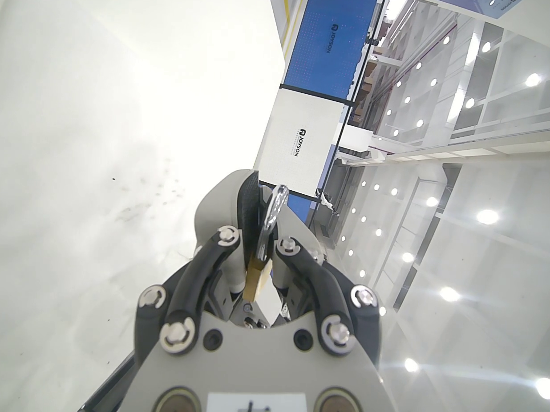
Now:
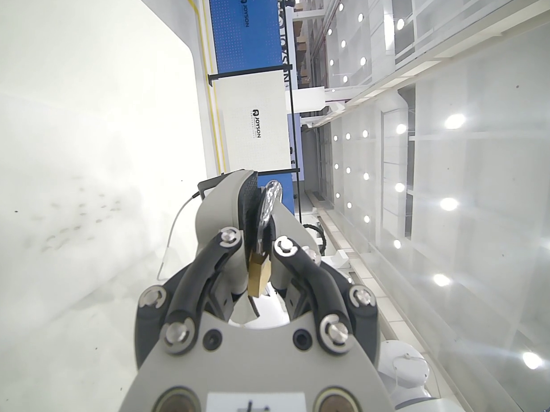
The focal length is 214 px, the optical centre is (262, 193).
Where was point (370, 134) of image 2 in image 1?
[399, 194]
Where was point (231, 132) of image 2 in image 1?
[271, 140]
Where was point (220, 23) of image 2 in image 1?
[304, 40]
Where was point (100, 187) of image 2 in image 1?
[178, 173]
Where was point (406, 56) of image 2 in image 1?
[464, 136]
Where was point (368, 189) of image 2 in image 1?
[375, 245]
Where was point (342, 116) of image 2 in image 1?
[378, 166]
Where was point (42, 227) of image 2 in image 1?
[126, 198]
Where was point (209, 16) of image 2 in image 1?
[296, 29]
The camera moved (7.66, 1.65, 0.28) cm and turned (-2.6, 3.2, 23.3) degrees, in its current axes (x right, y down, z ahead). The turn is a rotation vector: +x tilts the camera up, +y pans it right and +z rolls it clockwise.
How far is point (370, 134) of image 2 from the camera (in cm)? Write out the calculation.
Match in image 1: (399, 194)
Lens distortion: small
With the camera's turn undone = (399, 194) rotated by (2.6, -3.2, -23.3) degrees = (372, 134)
Shift in x = 372 − 370 = 2 px, too small to triangulate
Depth ≈ 653.2 cm
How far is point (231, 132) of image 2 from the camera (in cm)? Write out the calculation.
Match in image 1: (271, 140)
Lens distortion: small
With the camera's turn undone = (271, 140) rotated by (2.6, -3.2, -23.3) degrees = (235, 133)
Shift in x = 235 − 231 = 4 px, too small to triangulate
Depth ≈ 316.2 cm
